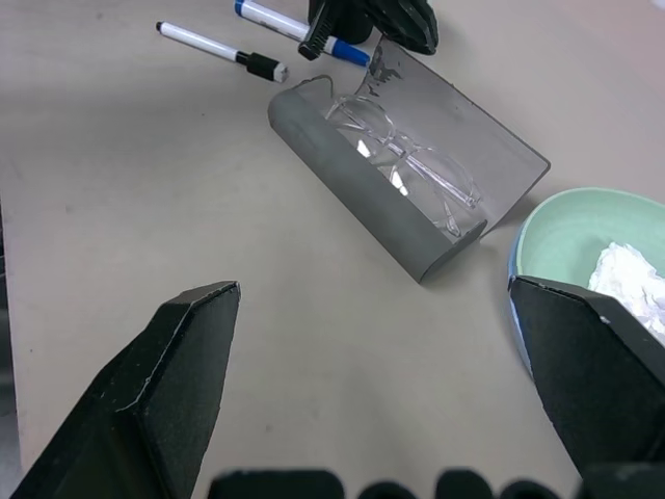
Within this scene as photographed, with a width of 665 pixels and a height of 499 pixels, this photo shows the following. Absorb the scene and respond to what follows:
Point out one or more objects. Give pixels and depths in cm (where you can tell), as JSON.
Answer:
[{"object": "glasses", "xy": [410, 167]}, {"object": "case", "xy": [400, 203], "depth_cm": 22.8}]

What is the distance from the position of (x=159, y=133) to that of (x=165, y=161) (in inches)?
1.00

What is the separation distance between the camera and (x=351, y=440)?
0.588ft

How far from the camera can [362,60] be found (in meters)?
0.345

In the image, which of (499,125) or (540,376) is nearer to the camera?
(540,376)

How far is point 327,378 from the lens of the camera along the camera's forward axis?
19.3cm

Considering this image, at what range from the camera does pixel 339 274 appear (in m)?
0.227

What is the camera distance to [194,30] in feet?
1.092

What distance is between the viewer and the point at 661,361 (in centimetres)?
6.3

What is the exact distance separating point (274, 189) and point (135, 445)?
0.204m

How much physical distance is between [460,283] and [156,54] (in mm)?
274

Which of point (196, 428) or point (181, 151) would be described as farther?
point (181, 151)

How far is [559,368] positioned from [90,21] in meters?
0.387

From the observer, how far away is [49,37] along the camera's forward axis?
29.8 cm

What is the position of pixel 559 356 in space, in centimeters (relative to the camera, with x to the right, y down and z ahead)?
(4.7, 2.2, 8.2)

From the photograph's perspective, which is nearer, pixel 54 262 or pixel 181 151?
pixel 54 262

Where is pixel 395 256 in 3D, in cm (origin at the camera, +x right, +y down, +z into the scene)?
(3.9, 0.4, 23.1)

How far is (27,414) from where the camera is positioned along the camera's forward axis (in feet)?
0.538
